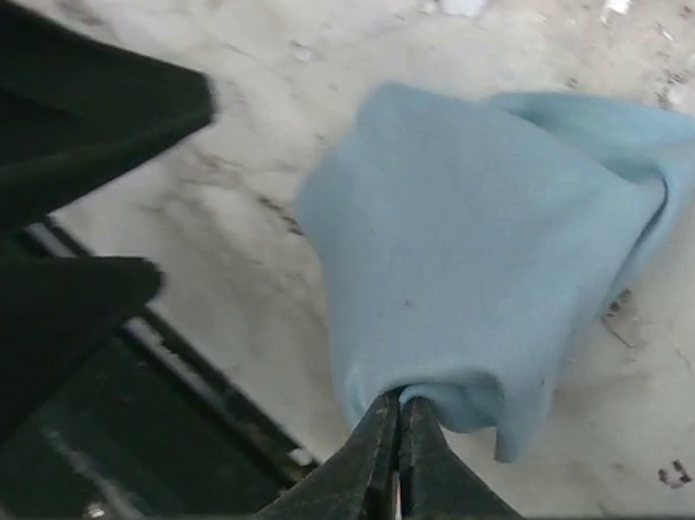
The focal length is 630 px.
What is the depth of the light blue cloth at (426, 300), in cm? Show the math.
Physical size: about 10.4 cm
Endpoints: (349, 416), (563, 95)
Size in the image = sqrt((563 - 349)^2 + (416 - 95)^2) = 386 px
Depth = focal length * physical size / size in the image = 630 * 10.4 / 386 = 17.0 cm
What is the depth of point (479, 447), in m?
0.205
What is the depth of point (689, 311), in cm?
17.3
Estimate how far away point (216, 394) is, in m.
0.243
